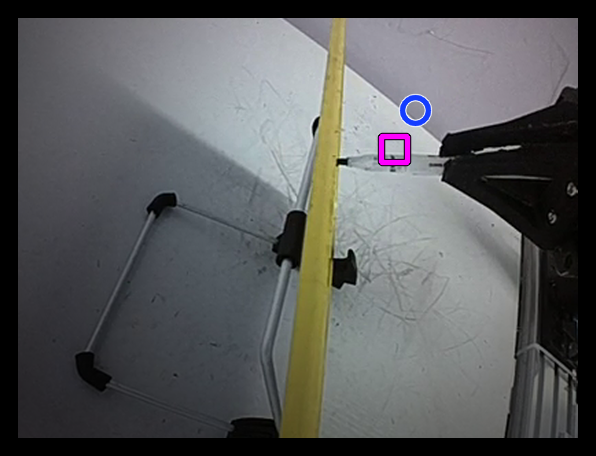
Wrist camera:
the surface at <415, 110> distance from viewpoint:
68.6 centimeters
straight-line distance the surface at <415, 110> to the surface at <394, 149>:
14.6 centimeters
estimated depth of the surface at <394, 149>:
57.8 centimeters
